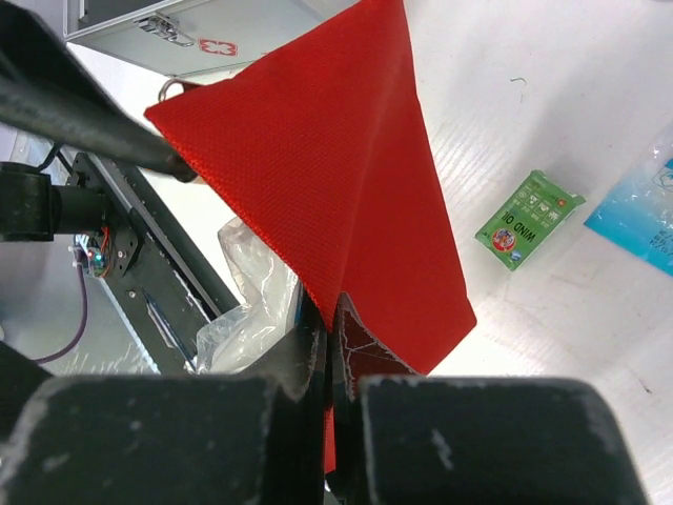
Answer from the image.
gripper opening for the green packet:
0.03 m.
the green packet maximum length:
0.06 m.
